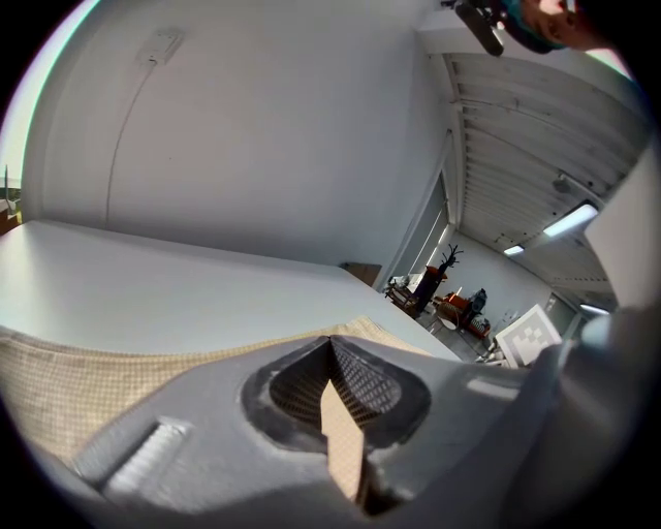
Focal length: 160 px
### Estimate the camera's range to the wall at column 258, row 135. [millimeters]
377 mm

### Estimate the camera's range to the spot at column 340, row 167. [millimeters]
624 mm

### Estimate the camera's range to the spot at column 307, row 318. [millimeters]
305 mm

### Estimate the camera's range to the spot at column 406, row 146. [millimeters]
832 mm

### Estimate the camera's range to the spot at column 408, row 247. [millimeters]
2385 mm

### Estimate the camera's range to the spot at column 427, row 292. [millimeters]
2893 mm

